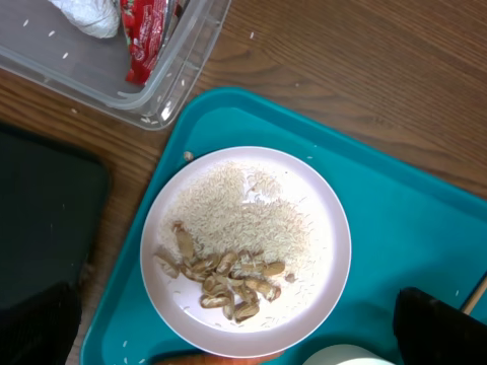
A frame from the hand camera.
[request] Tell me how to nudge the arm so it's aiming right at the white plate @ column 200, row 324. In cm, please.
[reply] left by 3.4, down by 17.3
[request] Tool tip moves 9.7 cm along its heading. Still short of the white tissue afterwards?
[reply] yes
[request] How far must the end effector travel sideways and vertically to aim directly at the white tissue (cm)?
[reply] left by 11.2, up by 7.8
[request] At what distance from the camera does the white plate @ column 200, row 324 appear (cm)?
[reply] 29.7
